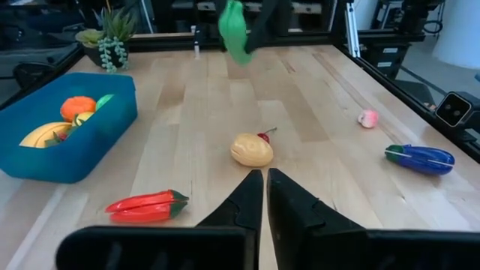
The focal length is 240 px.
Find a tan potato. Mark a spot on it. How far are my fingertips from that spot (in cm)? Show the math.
Where the fingertips would meet: pixel (264, 180), depth ~ 11.0 cm
Tan potato: pixel (251, 150), depth ~ 30.9 cm
Ahead = object depth - fingertip depth = 30.9 - 11.0 = 19.9 cm
Right of the fingertips ~ 0.2 cm
Down from the fingertips ~ -0.3 cm
Straight-line distance = sqrt(ahead**2 + right**2 + down**2) = sqrt(19.9**2 + 0.2**2 + (-0.3)**2) = 19.9 cm
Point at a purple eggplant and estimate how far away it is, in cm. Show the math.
Location: (420, 157)
Edges: (417, 172), (421, 146)
Span in the image = sqrt((421 - 417)**2 + (172 - 146)**2) = 26 px
Physical span ~ 3.4 cm
Depth = focal length * physical span / span in the image = 240 * 3.4 / 26 = 31.4 cm
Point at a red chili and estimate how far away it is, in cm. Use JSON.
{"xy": [145, 202], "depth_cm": 24.8}
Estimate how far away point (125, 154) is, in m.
0.35
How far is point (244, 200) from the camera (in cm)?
7.3
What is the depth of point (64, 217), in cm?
26.5
